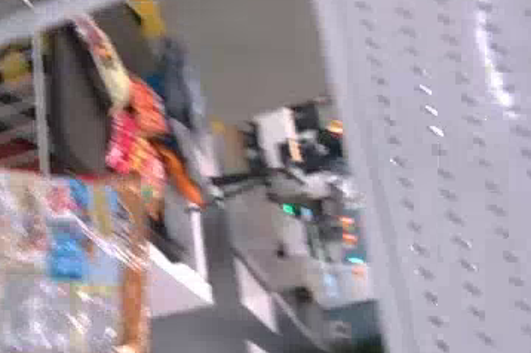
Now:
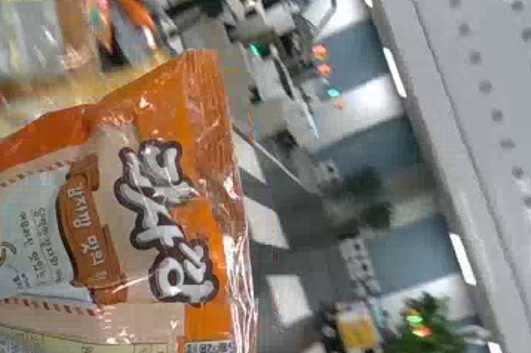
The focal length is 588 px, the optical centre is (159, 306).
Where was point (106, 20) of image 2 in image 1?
[157, 195]
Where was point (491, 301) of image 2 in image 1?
out of view
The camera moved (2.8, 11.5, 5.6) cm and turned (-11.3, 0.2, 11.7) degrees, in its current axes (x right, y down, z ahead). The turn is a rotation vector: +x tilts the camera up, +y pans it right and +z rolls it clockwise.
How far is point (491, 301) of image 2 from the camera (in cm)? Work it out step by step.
Same point in image 1: out of view, so can't triangulate
Depth by eye ≈ 30.1 cm
